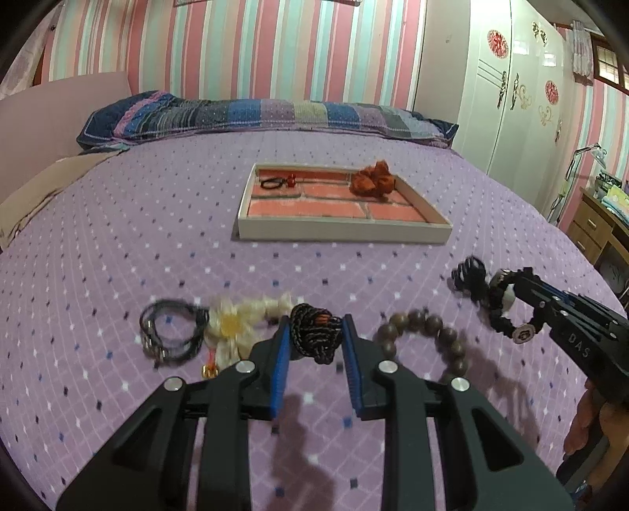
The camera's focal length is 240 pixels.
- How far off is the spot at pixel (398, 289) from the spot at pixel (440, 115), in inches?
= 63
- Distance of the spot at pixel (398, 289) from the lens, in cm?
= 26
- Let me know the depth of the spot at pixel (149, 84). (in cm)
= 114
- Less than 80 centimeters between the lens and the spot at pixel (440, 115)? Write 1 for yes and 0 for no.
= 0
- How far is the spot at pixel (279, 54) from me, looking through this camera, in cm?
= 123
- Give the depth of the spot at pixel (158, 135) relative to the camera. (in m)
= 0.90
